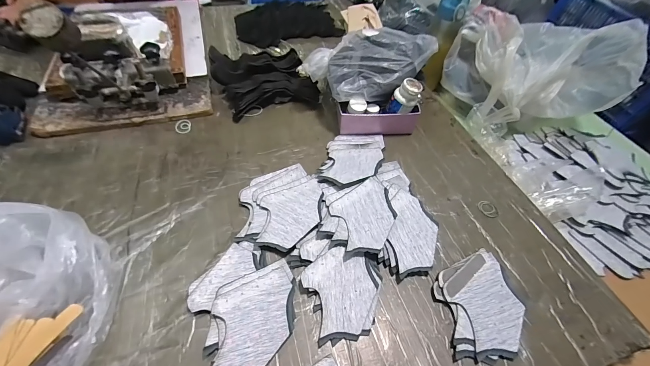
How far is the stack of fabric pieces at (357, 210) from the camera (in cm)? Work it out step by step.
Edges: (350, 190), (378, 252)
Real size ≈ 11.3 cm
Apparent size = √((378 − 350)² + (252 − 190)²) = 68 px
Focal length ≈ 280 px
Distance from the camera = focal length × real size / apparent size = 280 × 11.3 / 68 = 46.5 cm
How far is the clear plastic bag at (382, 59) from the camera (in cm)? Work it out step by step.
Edges: (333, 49), (438, 48)
Real size ≈ 21.3 cm
Apparent size = √((438 − 333)² + (49 − 48)²) = 105 px
Distance from the camera = focal length × real size / apparent size = 280 × 21.3 / 105 = 56.8 cm
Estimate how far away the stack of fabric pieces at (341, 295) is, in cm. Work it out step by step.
Edges: (340, 245), (340, 338)
Real size ≈ 13.4 cm
Apparent size = 338 − 245 = 93 px
Distance from the camera = focal length × real size / apparent size = 280 × 13.4 / 93 = 40.3 cm
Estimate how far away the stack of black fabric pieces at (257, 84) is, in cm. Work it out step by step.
Edges: (216, 82), (316, 82)
Real size ≈ 24.3 cm
Apparent size = 316 − 216 = 100 px
Distance from the camera = focal length × real size / apparent size = 280 × 24.3 / 100 = 68.0 cm
